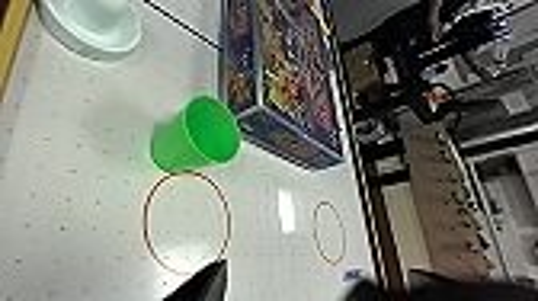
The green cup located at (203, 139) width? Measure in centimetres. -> 9.9 cm.
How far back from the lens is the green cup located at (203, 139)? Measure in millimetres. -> 368 mm.
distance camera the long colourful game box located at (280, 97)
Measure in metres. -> 0.446 m.
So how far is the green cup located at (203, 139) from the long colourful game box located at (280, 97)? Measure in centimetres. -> 14.4 cm.
